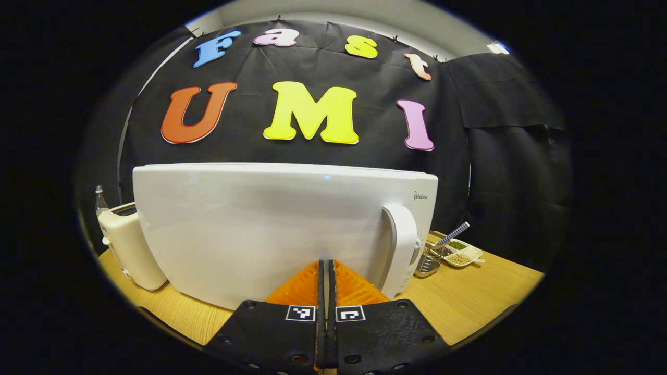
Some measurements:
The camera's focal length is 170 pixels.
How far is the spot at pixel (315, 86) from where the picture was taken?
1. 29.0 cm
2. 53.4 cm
2
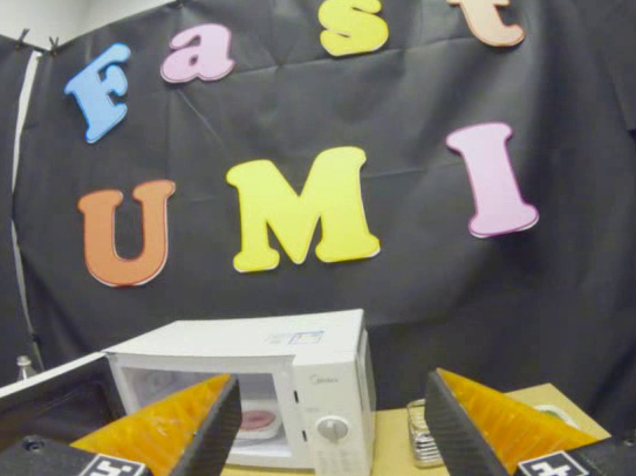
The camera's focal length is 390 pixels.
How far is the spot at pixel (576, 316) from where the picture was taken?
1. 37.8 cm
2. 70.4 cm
2
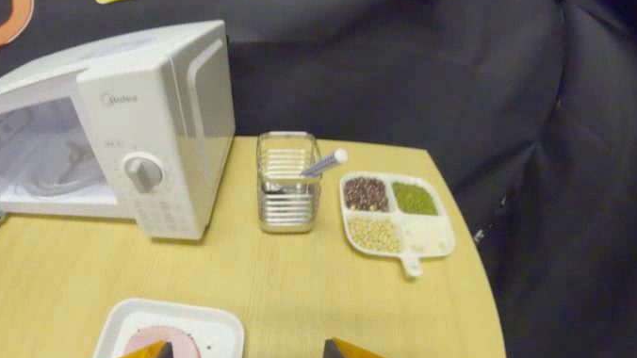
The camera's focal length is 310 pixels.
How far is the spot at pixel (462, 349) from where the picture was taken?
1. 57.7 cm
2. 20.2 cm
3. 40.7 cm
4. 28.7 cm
4
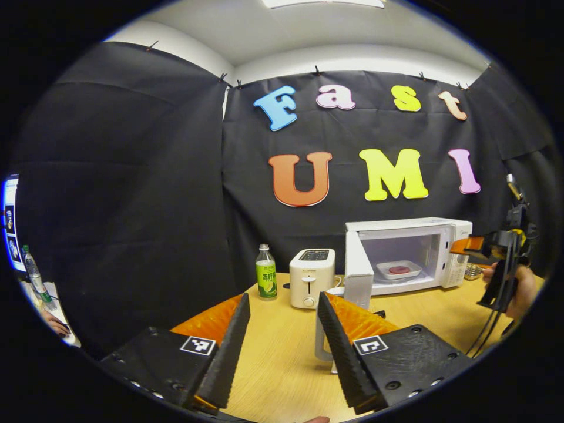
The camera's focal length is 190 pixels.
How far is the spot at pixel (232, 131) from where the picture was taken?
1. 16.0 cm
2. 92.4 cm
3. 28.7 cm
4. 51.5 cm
2
